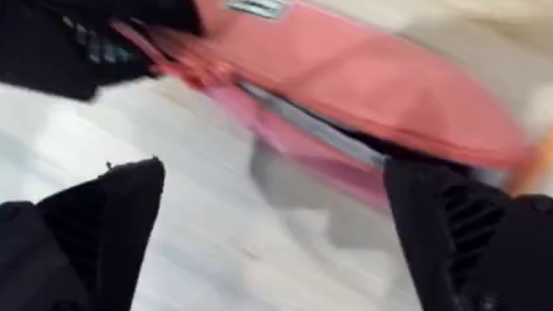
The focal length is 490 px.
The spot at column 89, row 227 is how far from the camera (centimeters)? 14.5
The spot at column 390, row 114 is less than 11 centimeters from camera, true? No
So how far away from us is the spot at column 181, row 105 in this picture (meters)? 0.359
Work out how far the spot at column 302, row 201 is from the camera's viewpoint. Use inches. 13.8
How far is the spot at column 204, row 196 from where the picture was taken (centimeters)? 36.8
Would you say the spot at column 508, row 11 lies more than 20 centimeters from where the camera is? Yes
